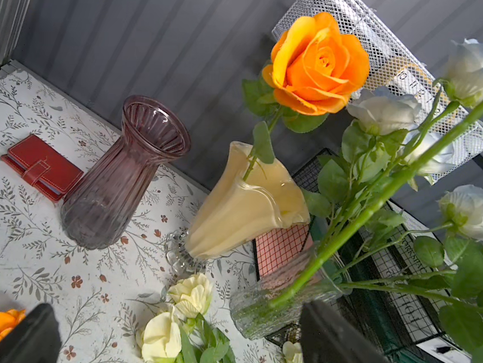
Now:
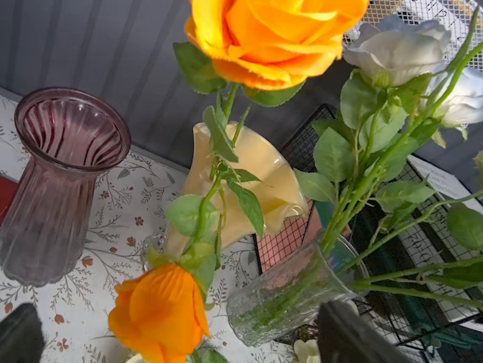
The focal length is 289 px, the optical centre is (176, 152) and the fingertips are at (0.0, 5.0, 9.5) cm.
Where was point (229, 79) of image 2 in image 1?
[281, 103]
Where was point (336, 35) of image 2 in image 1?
[347, 92]
